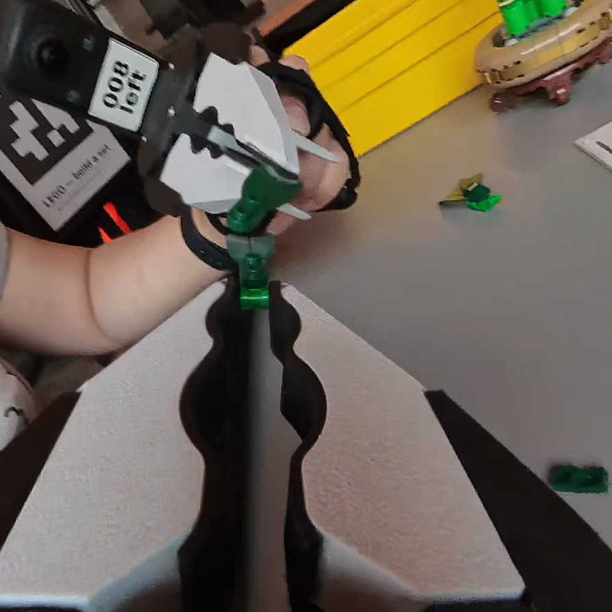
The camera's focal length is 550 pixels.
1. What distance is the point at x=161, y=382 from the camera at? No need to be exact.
Around 9 cm
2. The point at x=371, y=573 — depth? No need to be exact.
Around 7 cm
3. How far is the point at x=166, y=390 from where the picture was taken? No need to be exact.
Around 9 cm
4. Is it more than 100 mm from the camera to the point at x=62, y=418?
No
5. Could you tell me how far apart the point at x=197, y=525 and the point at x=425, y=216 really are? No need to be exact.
Around 37 cm
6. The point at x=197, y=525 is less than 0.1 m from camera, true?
Yes
